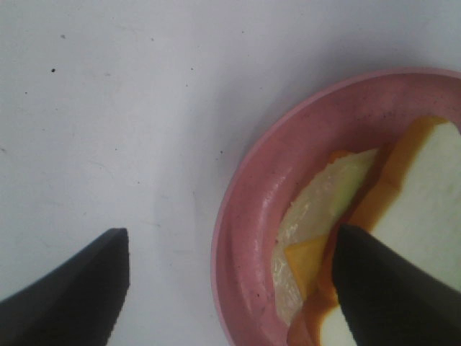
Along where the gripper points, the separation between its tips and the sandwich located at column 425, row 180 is 49 millimetres.
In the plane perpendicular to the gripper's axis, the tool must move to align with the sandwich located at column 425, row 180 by 90 millimetres right and 4 millimetres up.
